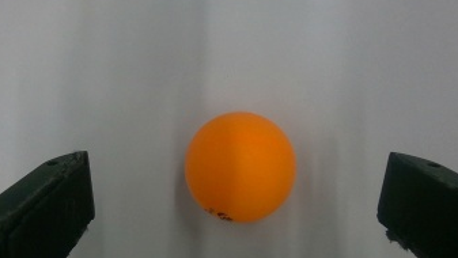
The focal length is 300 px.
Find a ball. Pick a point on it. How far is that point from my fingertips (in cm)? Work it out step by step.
Where the fingertips would meet: at (234, 162), depth: about 11.4 cm
Ball: at (241, 167), depth: about 9.4 cm
Ahead = object depth - fingertip depth = 9.4 - 11.4 = -2.0 cm
Right of the fingertips: about 0.1 cm
Down from the fingertips: about 0.0 cm
Total distance = sqrt(ahead^2 + right^2 + down^2) = sqrt((-2.0)^2 + 0.1^2 + 0.0^2) = 2.0 cm
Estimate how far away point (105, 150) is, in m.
0.14
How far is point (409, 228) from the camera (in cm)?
7.9
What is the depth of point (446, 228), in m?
0.07
